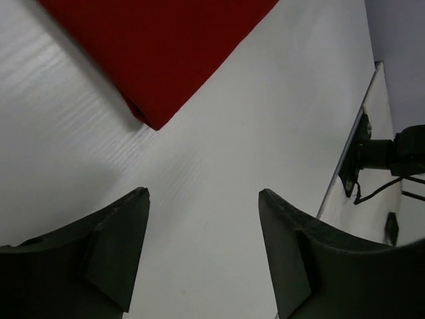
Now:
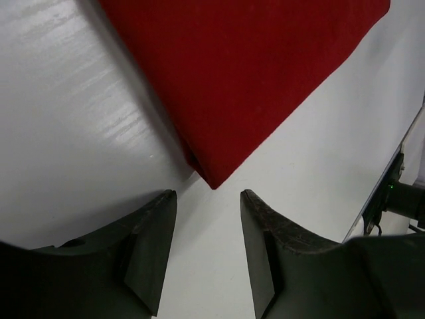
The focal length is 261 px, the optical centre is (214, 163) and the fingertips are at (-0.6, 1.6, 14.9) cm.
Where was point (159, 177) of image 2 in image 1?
[111, 132]
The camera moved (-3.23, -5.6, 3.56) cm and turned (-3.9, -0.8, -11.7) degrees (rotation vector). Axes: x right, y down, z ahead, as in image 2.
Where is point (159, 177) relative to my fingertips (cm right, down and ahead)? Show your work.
Same point in image 1: (111, 132)
Lens distortion: small
With the camera's turn undone = (111, 132) rotated by (3.9, 0.8, 11.7) degrees = (124, 94)
Disparity in y = 94 - 177 = -83 px
Pixels from centre = 94 - 163 = -69 px
Depth = (focal length × move down - pixels from centre × move ahead) / disparity = (261 × (-5.6) - (-69) × 3.56) / (-83) = (-1461.6 - (-245.64)) / (-83) = -1215.96 / (-83) = 14.7 cm
Right of the camera = (x - centre x) × depth / focal length = (159 - 214) × 14.7 / 261 = -3.1 cm
Down from the camera = (y - centre y) × depth / focal length = (177 - 163) × 14.7 / 261 = 0.8 cm
Offset = (right, down, depth) - fingertips = (-3.1, 0.8, 14.7) - (-0.6, 1.6, 14.9) = (-2.5, -0.8, -0.2) cm
Would the fingertips close on that exact spot? maybe
